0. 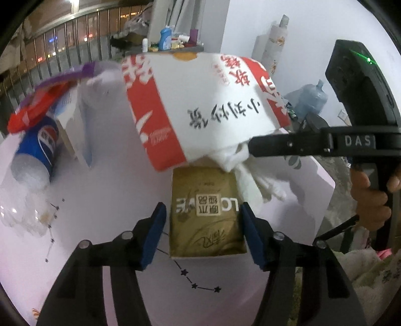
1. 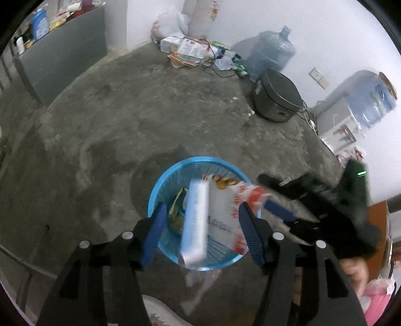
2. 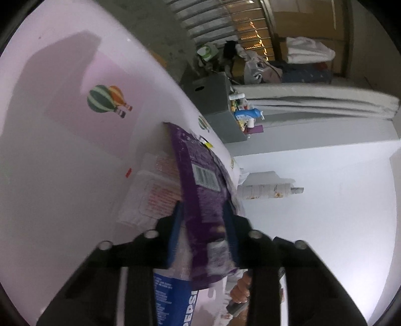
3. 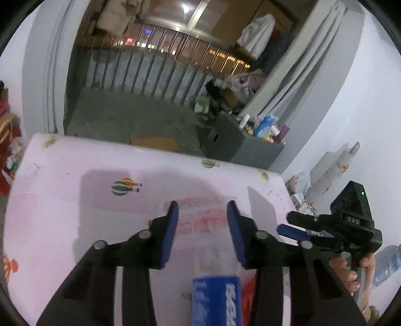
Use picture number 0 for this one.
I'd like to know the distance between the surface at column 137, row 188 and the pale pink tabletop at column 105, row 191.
About 3.8 cm.

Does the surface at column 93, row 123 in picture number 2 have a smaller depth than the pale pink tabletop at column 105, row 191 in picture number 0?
Yes.

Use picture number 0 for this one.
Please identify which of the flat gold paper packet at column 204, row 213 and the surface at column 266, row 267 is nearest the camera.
The surface at column 266, row 267.

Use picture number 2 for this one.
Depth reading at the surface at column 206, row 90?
About 105.7 cm.

